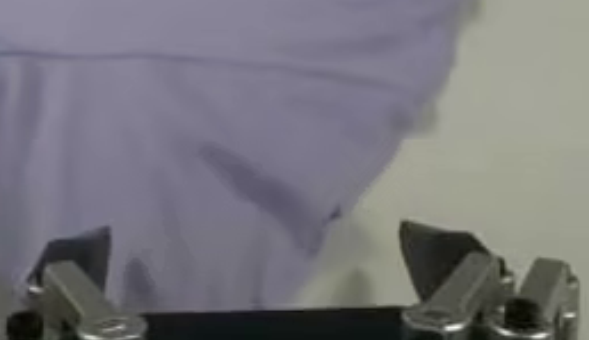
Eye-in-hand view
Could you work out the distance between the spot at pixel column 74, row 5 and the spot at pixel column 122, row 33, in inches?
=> Roughly 1.4in in a straight line.
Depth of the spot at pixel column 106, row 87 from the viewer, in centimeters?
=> 31.4cm or so.
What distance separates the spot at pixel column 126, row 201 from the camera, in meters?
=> 0.266m.
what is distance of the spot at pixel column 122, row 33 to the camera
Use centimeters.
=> That's 34.7cm.
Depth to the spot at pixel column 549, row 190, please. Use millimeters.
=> 285mm.
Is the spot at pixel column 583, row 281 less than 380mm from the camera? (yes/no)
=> yes
